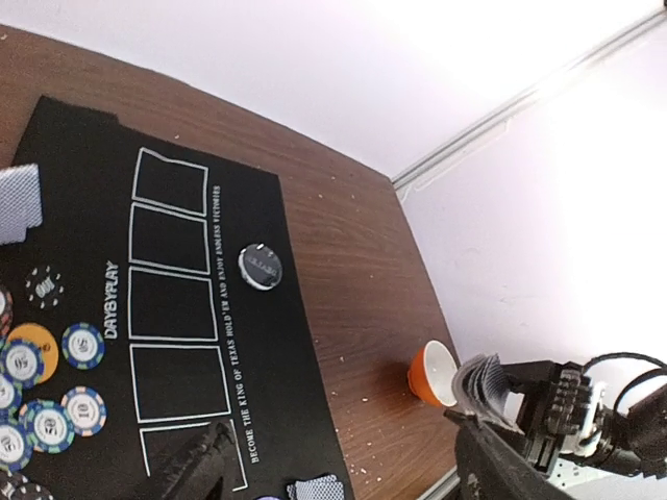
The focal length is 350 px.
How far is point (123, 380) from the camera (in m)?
0.251
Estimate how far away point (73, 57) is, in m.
0.322
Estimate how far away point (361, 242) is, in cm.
66.7
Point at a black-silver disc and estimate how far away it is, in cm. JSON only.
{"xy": [261, 266], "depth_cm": 43.1}
